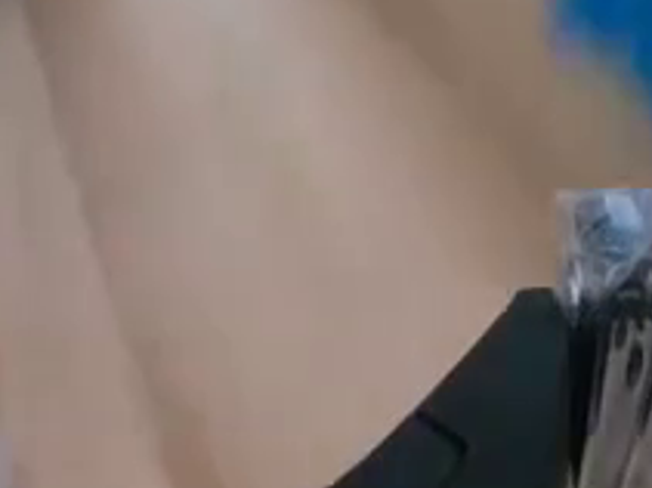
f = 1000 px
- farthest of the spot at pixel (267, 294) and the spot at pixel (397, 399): the spot at pixel (267, 294)
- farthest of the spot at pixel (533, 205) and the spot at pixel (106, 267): the spot at pixel (106, 267)
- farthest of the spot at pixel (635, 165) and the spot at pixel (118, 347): the spot at pixel (118, 347)
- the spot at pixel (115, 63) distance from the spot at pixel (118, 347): 13.8 cm
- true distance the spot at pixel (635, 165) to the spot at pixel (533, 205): 3.0 cm
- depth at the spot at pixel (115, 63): 42.0 cm
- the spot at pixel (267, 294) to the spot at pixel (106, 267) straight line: 7.2 cm
